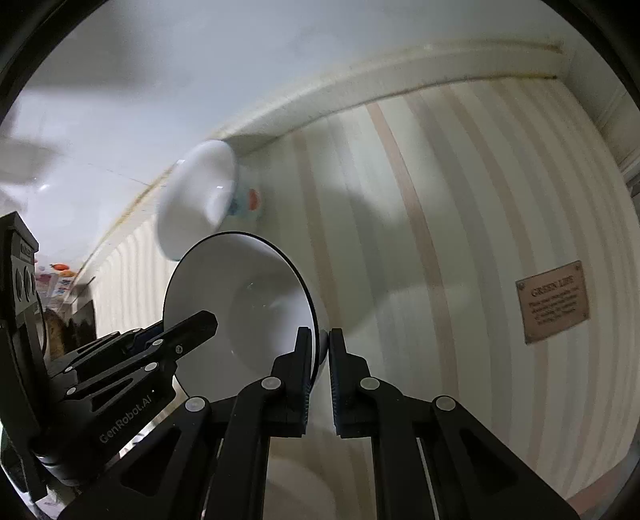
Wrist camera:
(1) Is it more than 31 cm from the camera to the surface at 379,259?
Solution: nope
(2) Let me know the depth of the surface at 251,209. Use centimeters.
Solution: 19.6 cm
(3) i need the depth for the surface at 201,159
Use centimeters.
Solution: 19.8 cm
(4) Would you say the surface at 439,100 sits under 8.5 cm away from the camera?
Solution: nope
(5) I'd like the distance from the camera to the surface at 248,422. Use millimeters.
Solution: 56 mm
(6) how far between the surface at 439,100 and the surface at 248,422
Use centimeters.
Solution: 26.1 cm
